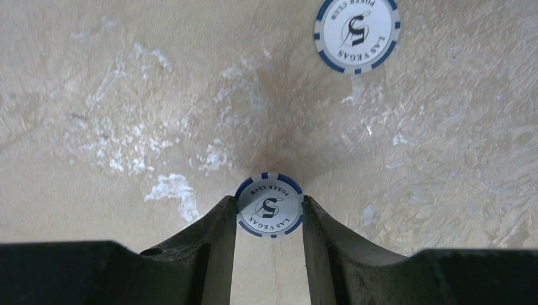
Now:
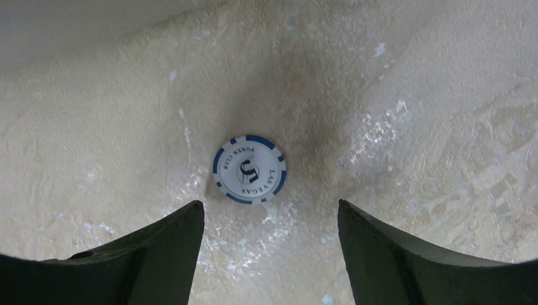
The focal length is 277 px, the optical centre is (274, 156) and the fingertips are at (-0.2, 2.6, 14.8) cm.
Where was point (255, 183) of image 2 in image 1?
[357, 48]
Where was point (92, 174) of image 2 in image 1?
out of view
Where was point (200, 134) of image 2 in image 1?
out of view
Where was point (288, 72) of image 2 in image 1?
out of view
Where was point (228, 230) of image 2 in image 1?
[298, 101]
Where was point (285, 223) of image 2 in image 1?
[364, 110]
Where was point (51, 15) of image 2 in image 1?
out of view
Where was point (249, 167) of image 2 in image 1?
[359, 25]
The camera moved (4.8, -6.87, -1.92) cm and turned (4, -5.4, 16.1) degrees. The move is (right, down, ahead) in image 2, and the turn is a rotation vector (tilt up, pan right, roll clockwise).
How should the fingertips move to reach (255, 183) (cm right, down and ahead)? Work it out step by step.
Same point in image 1: (357, 48)
Lens distortion: small
Corrected for the turn = (357, 48) rotated by (-4, 5.4, -16.1) degrees = (352, 45)
Disparity in y = 45 - 183 = -138 px
Pixels from centre = 45 - 156 = -111 px
Depth = (focal length * move down - pixels from centre * move ahead) / disparity = (277 * (-6.87) - (-111) * (-1.92)) / (-138) = (-1902.99 - 213.12) / (-138) = -2116.11 / (-138) = 15.3 cm
Right of the camera = (x - centre x) * depth / focal length = (255 - 274) * 15.3 / 277 = -1.0 cm
Down from the camera = (y - centre y) * depth / focal length = (183 - 156) * 15.3 / 277 = 1.5 cm
From the fingertips = (right, down, depth) - fingertips = (-1.0, 1.5, 15.3) - (-0.2, 2.6, 14.8) = (-0.8, -1.1, 0.5) cm
Would the fingertips close on that exact spot? maybe
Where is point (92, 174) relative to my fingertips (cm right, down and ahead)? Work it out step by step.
Same point in image 1: out of view, so can't triangulate
Depth: about 15.6 cm
Right of the camera: about -10.4 cm
Down from the camera: about 1.0 cm
From the fingertips = (right, down, depth) - fingertips = (-10.4, 1.0, 15.6) - (-0.2, 2.6, 14.8) = (-10.2, -1.6, 0.8) cm
Would the fingertips close on that exact spot? no
